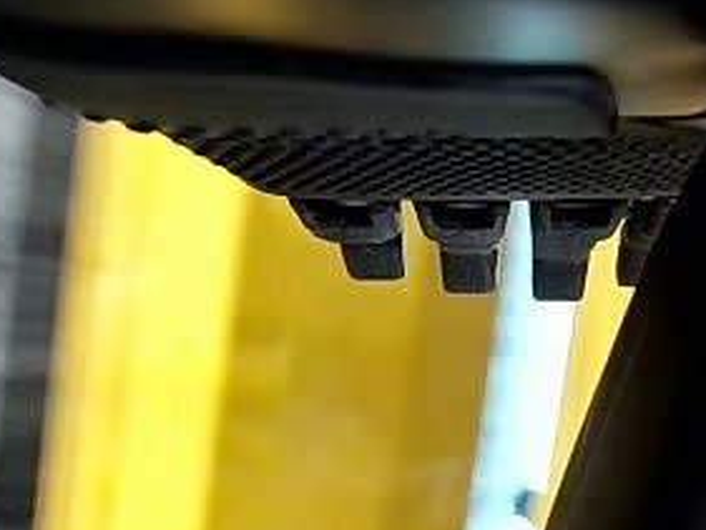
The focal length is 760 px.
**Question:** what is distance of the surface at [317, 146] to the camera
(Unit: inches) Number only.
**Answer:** 3.7

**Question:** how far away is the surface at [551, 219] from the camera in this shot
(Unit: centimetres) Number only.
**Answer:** 14.2

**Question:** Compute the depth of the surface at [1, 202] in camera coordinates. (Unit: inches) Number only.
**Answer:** 28.4

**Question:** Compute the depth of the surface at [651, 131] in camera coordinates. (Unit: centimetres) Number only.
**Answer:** 7.3

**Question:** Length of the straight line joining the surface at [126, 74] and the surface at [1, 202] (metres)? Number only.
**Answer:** 0.703

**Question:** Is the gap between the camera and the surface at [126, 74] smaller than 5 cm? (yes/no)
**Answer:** no

